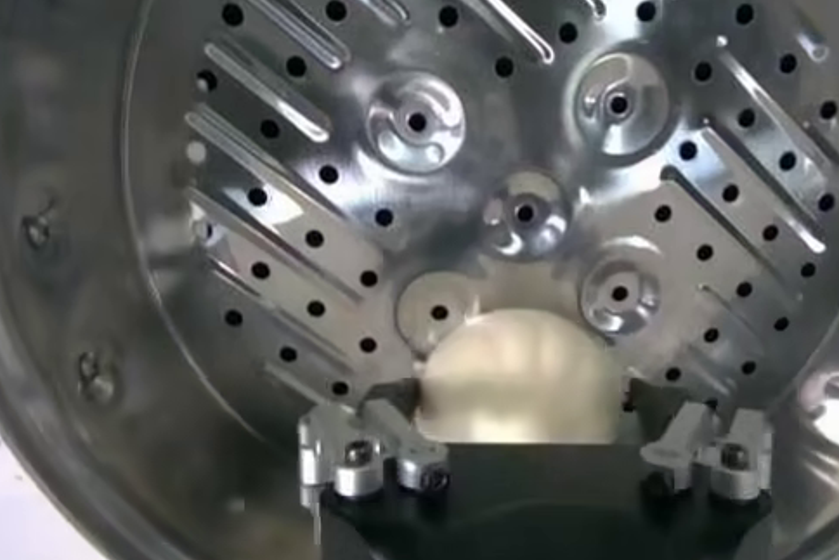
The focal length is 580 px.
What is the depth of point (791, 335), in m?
0.24
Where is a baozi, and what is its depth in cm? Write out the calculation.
Location: (512, 380)
Opposite edges: (420, 376), (624, 376)
Size in the image = 624 - 420 = 204 px
Physical size ~ 8.4 cm
Distance = focal length * physical size / size in the image = 580 * 8.4 / 204 = 23.9 cm
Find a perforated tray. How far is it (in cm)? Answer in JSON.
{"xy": [288, 125], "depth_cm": 19.8}
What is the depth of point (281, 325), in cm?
22.2
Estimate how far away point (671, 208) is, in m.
0.22
